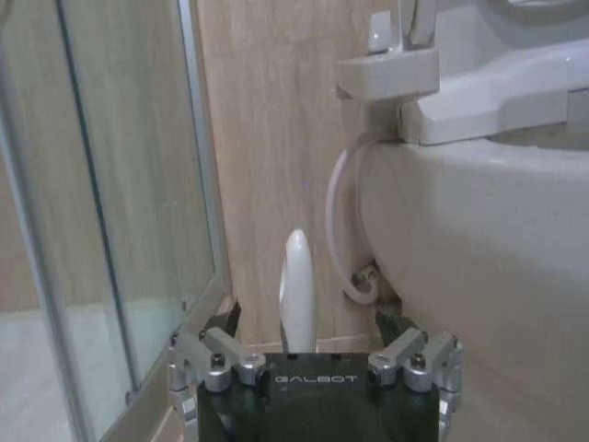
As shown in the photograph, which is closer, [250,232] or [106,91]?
[106,91]

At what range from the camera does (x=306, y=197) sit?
697 millimetres

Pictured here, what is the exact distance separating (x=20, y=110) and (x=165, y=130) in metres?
0.30

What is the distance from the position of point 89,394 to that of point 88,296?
0.266 feet

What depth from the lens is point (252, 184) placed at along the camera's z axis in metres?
0.70

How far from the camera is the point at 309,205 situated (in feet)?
2.31

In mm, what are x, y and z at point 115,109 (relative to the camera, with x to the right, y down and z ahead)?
(-258, -125, 432)

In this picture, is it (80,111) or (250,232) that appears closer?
(80,111)

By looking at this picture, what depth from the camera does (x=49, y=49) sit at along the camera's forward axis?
31.9cm

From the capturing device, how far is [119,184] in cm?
42.6

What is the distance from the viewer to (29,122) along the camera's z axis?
0.30 metres

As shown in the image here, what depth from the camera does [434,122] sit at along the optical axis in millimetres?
366

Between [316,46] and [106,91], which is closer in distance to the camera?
[106,91]

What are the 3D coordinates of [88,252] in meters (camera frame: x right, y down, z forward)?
(-0.242, 0.024, 0.353)

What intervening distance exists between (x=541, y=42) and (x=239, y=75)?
0.54 m

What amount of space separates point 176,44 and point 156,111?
131 millimetres

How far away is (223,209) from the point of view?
705mm
